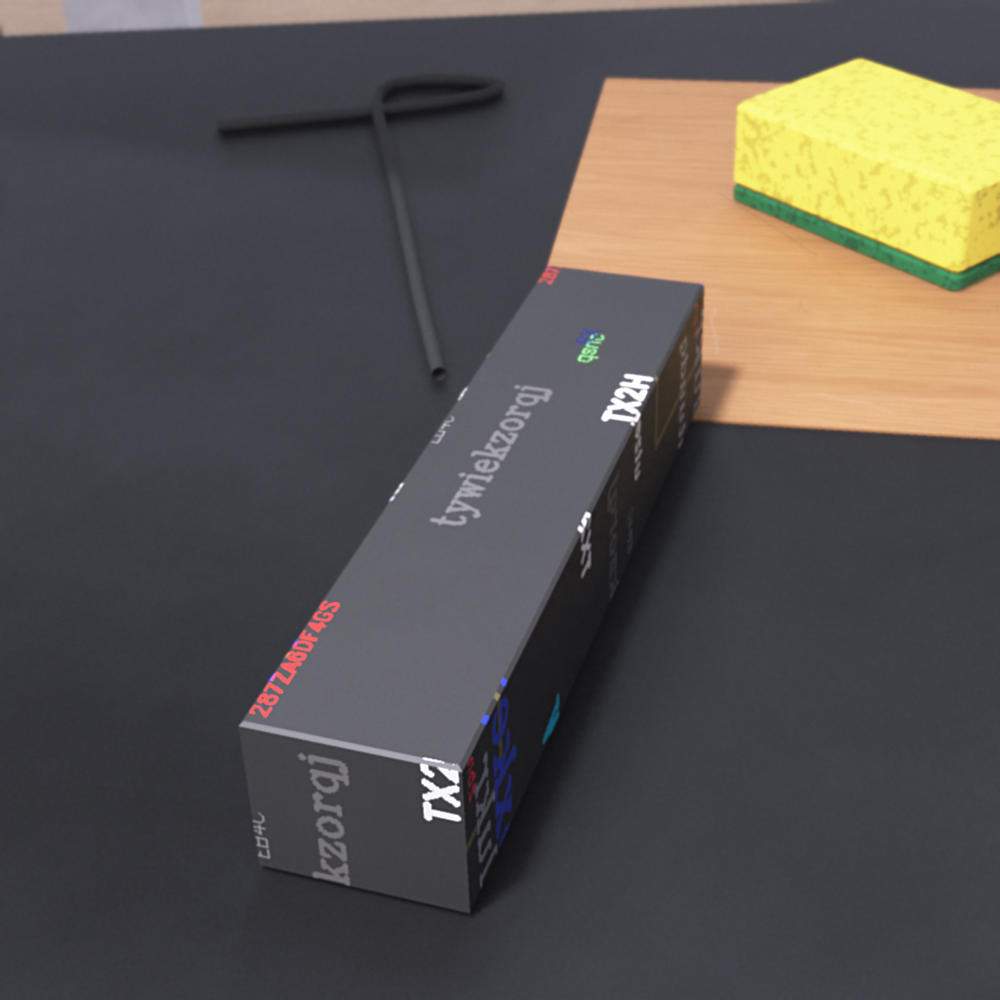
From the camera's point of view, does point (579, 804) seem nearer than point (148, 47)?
Yes

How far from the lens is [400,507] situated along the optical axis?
38.3cm

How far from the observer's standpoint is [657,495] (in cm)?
45.1

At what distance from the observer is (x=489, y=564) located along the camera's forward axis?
365 mm

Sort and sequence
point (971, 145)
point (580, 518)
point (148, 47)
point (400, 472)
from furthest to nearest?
point (148, 47)
point (971, 145)
point (400, 472)
point (580, 518)

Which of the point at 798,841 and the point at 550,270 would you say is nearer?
the point at 798,841

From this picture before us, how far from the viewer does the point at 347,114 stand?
0.68 m

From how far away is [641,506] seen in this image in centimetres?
43.3

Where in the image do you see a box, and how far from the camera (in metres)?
(476, 597), 0.355 metres

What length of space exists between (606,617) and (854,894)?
0.327ft

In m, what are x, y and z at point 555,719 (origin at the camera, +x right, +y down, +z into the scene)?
(0.012, 0.048, 0.378)

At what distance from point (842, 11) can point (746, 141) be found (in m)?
0.22

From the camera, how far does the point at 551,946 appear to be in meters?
0.33

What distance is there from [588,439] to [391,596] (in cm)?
7.3

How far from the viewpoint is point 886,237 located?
0.55 m

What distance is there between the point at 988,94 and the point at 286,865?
471 mm

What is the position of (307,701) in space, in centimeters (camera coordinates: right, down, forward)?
(-3.7, 3.8, 33.0)

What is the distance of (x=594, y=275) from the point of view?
0.47m
